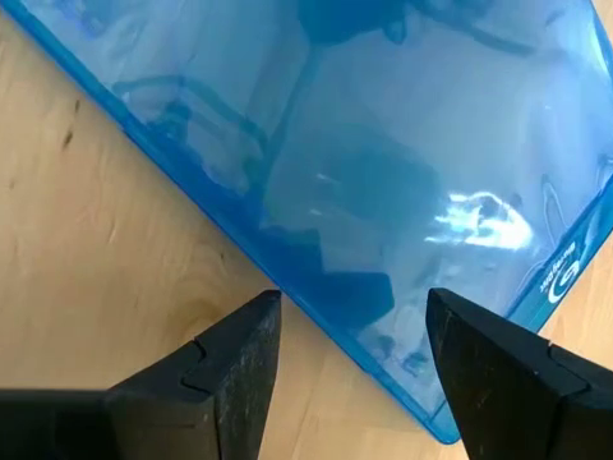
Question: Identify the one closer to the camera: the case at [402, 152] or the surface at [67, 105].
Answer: surface at [67, 105]

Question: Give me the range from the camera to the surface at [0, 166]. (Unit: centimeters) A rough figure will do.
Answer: 9

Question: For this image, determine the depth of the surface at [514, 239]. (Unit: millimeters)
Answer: 148

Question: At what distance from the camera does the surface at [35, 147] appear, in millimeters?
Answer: 90

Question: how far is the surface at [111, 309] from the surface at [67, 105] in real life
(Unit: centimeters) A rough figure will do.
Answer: 5

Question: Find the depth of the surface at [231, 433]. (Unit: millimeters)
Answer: 65

